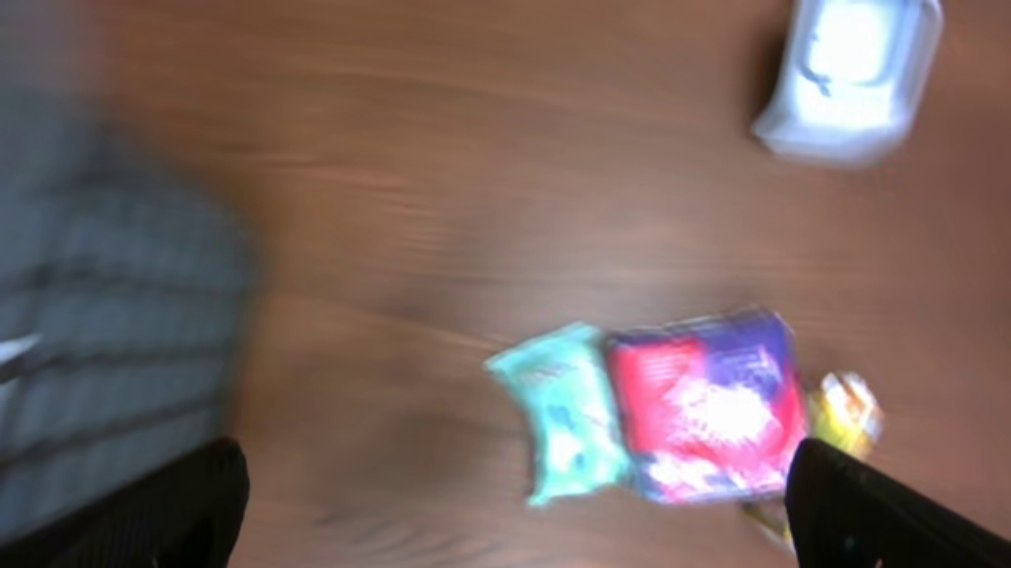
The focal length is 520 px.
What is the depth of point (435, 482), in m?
0.416
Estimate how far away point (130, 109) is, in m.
0.441
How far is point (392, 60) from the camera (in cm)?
45.1
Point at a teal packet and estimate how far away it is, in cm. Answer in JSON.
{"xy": [553, 376], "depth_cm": 40.2}
